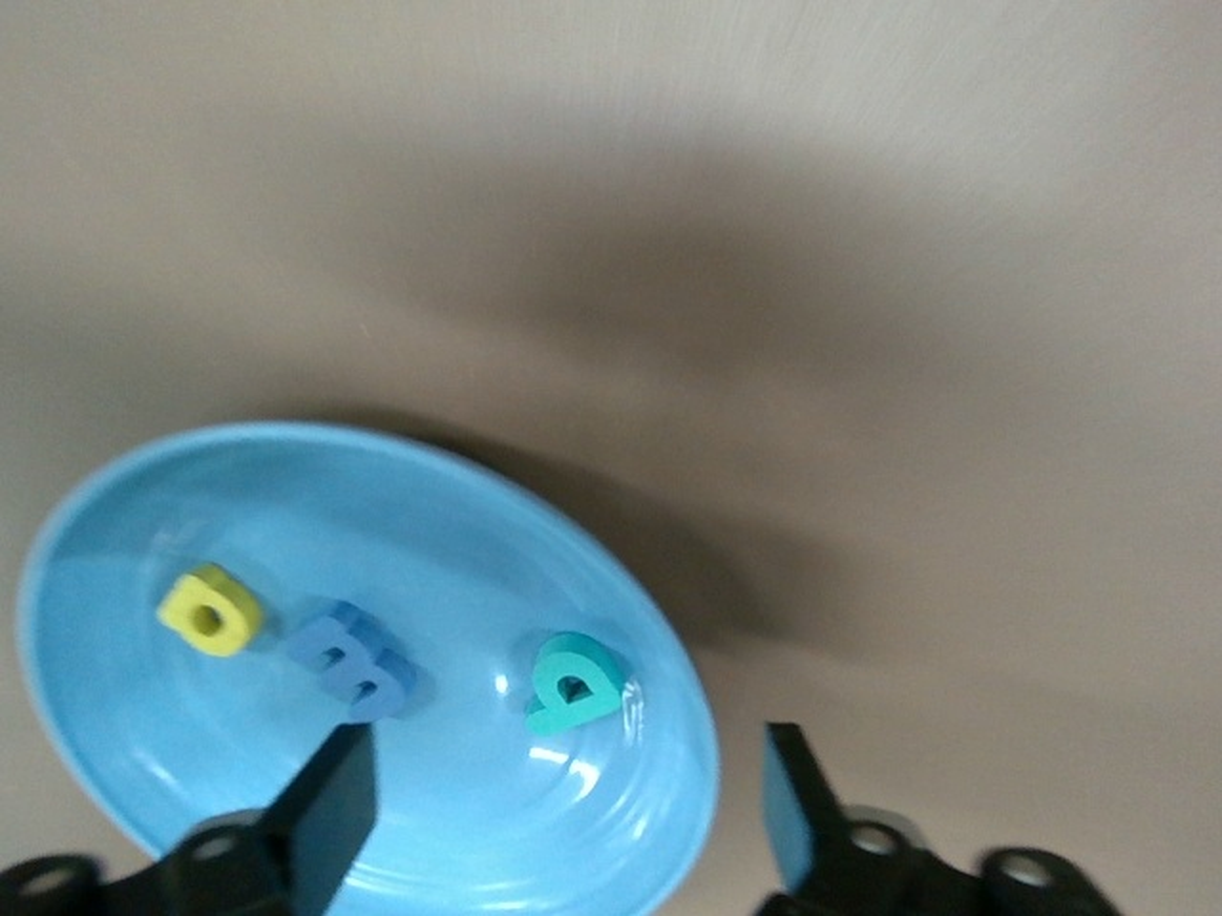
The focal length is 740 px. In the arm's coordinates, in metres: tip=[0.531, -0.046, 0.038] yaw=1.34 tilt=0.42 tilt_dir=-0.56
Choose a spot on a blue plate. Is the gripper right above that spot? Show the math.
Blue plate: pixel (193, 516)
Going straight down, the gripper lands at: (599, 626)
Offset right in the image: about -0.112 m
Offset up in the image: about 0.027 m
Image right, in the arm's axes = (cos(yaw), sin(yaw)) = (cos(1.34), sin(1.34)) = (0.229, 0.973)
Image up, in the arm's axes = (-sin(yaw), cos(yaw)) = (-0.973, 0.229)
Move = offset right * image right + offset up * image up = -0.112 * (0.229, 0.973) + 0.027 * (-0.973, 0.229) = (-0.052, -0.103) m
Goal = tip + move = (0.531, -0.046) + (-0.052, -0.103) = (0.479, -0.149) m
Length of the move = sqrt((-0.052)^2 + (-0.103)^2) = 0.115 m
Lined up (within 0.02 m)? 0.115 >= 0.02, so no
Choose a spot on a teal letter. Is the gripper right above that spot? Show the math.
Teal letter: pixel (571, 684)
Going straight down, the gripper lands at: (599, 626)
Offset right in the image: about -0.009 m
Offset up in the image: about -0.024 m
Image right, in the arm's axes = (cos(yaw), sin(yaw)) = (cos(1.34), sin(1.34)) = (0.229, 0.973)
Image up, in the arm's axes = (-sin(yaw), cos(yaw)) = (-0.973, 0.229)
Move = offset right * image right + offset up * image up = -0.009 * (0.229, 0.973) + (-0.024) * (-0.973, 0.229) = (0.021, -0.014) m
Goal = tip + move = (0.531, -0.046) + (0.021, -0.014) = (0.552, -0.060) m
Length of the move = sqrt(0.021^2 + (-0.014)^2) = 0.025 m
Lined up (within 0.02 m)? 0.025 >= 0.02, so no
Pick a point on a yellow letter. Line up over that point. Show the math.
Yellow letter: pixel (209, 611)
Going straight down, the gripper lands at: (599, 626)
Offset right in the image: about -0.118 m
Offset up in the image: about -0.007 m, after correcting for the viewing angle (in raw pixels, the point is above the landing spot)
Image right, in the arm's axes = (cos(yaw), sin(yaw)) = (cos(1.34), sin(1.34)) = (0.229, 0.973)
Image up, in the arm's axes = (-sin(yaw), cos(yaw)) = (-0.973, 0.229)
Move = offset right * image right + offset up * image up = -0.118 * (0.229, 0.973) + (-0.007) * (-0.973, 0.229) = (-0.020, -0.116) m
Goal = tip + move = (0.531, -0.046) + (-0.020, -0.116) = (0.511, -0.162) m
Length of the move = sqrt((-0.020)^2 + (-0.116)^2) = 0.118 m
Lined up before moving (within 0.02 m)? 0.118 >= 0.02, so no
